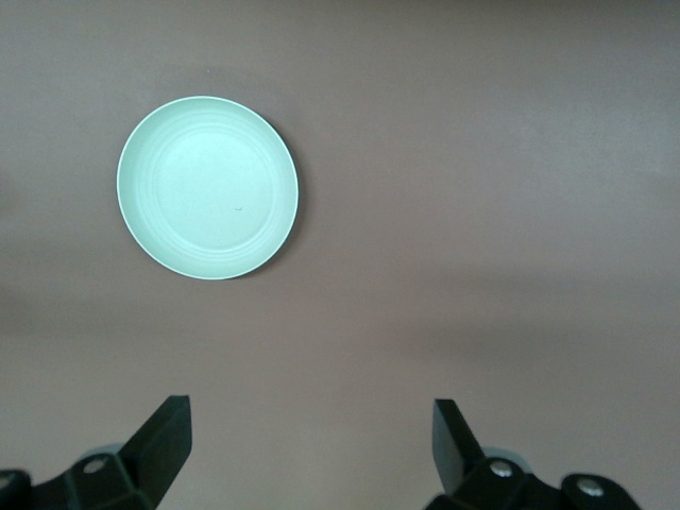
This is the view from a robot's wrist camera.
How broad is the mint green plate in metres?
0.226 meters

